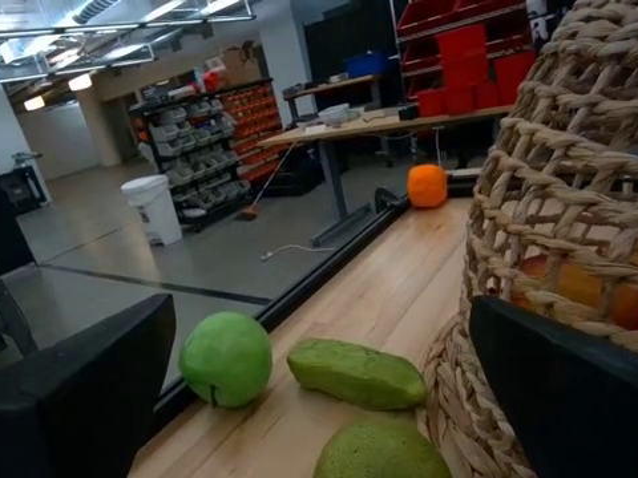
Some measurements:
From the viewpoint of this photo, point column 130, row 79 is 563 centimetres away.
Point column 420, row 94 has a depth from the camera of 231 centimetres.
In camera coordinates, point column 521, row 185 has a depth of 24 centimetres.
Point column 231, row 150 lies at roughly 457 centimetres from the camera.
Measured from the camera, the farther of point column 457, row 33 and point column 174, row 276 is point column 174, row 276.
